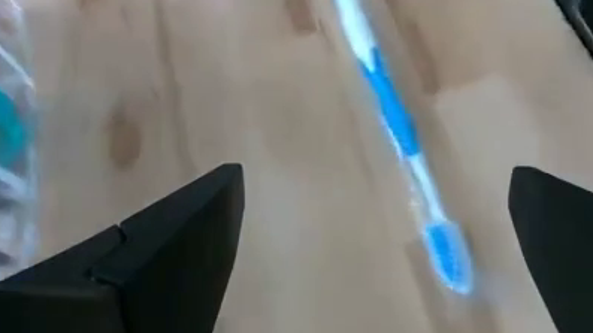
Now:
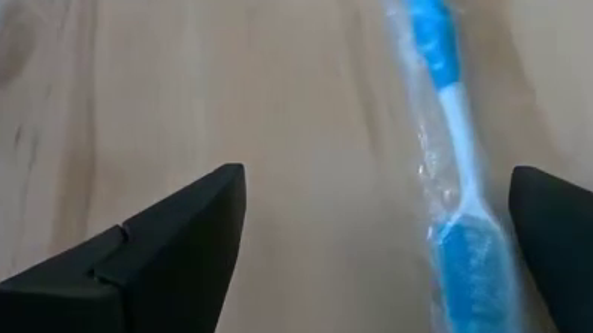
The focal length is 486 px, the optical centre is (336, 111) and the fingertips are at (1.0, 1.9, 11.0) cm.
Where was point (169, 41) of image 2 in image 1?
[236, 133]
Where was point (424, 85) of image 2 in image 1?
[401, 154]
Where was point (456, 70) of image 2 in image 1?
[417, 146]
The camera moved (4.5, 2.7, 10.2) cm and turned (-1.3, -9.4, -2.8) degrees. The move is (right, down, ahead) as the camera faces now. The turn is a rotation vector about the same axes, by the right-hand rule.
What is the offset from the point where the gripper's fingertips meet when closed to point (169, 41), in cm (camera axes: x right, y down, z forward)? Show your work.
In image 1: (236, 133)
Lens distortion: small
Without the rotation = (236, 133) rotated by (1.3, 9.4, 2.8) degrees = (316, 119)
Disparity in x = 316 - 169 = 147 px
Pixels from centre = 316 - 336 = -20 px
Depth = (focal length × move right - pixels from centre × move ahead) / disparity = (486 × 4.5 - (-20) × 10.2) / 147 = (2187 - (-204)) / 147 = 2391 / 147 = 16.3 cm
Right of the camera = (x - centre x) × depth / focal length = (169 - 336) × 16.3 / 486 = -5.6 cm
Down from the camera = (y - centre y) × depth / focal length = (41 - 111) × 16.3 / 486 = -2.3 cm
From the fingertips = (right, down, depth) - fingertips = (-5.6, -2.3, 16.3) - (1.0, 1.9, 11.0) = (-6.6, -4.2, 5.3) cm
Would closing now pinch that exact spot? no
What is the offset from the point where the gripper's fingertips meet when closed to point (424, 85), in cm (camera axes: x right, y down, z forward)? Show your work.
In image 1: (401, 154)
Lens distortion: small
Without the rotation = (401, 154) rotated by (1.3, 9.4, 2.8) degrees = (482, 149)
Disparity in y = 149 - 85 = 64 px
Pixels from centre = 149 - 111 = 38 px
Depth = (focal length × move down - pixels from centre × move ahead) / disparity = (486 × 2.7 - 38 × 10.2) / 64 = (1312.2 - 387.6) / 64 = 924.6 / 64 = 14.4 cm
Right of the camera = (x - centre x) × depth / focal length = (424 - 336) × 14.4 / 486 = 2.6 cm
Down from the camera = (y - centre y) × depth / focal length = (85 - 111) × 14.4 / 486 = -0.8 cm
From the fingertips = (right, down, depth) - fingertips = (2.6, -0.8, 14.4) - (1.0, 1.9, 11.0) = (1.6, -2.7, 3.4) cm
Would closing now pinch that exact spot? no
